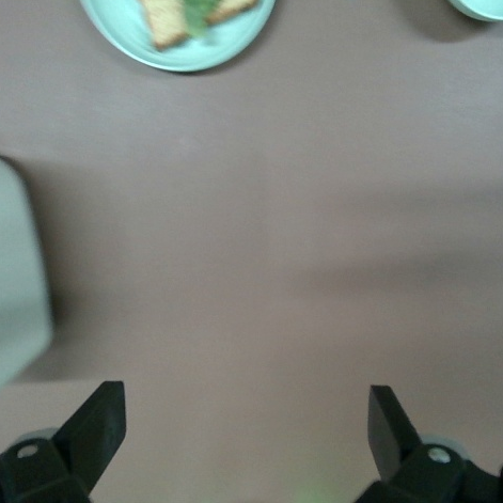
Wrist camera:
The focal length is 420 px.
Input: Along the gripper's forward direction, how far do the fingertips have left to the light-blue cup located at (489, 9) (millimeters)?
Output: Approximately 267 millimeters
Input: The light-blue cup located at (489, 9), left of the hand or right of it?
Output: Right
